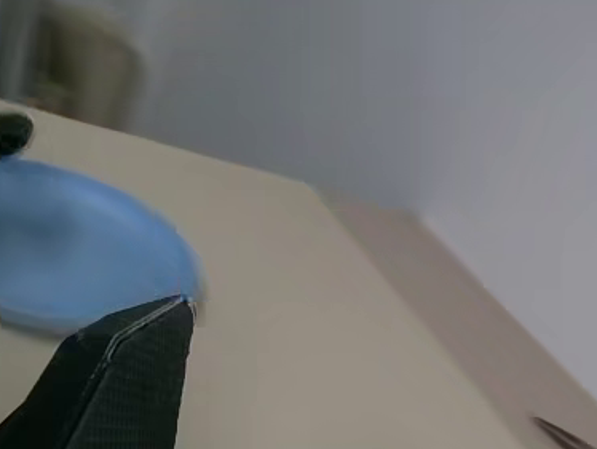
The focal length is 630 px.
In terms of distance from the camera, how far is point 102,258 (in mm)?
473

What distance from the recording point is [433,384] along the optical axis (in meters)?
0.54

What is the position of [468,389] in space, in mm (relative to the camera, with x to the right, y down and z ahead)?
(156, 151, 557)

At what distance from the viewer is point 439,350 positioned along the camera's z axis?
0.60 m

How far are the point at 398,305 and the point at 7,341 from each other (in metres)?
0.40

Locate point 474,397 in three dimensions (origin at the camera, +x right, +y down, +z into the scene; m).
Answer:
(0.161, 0.157, 0.551)

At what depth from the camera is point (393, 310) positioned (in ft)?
2.08

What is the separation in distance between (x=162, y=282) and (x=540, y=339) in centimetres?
46.2

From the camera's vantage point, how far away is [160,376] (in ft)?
0.28

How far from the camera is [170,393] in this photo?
89 mm

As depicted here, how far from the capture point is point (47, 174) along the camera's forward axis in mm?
512

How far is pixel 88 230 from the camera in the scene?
1.626 ft

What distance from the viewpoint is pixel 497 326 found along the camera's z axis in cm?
71.6

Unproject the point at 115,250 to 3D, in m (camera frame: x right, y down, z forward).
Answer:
(-0.137, 0.020, 0.488)
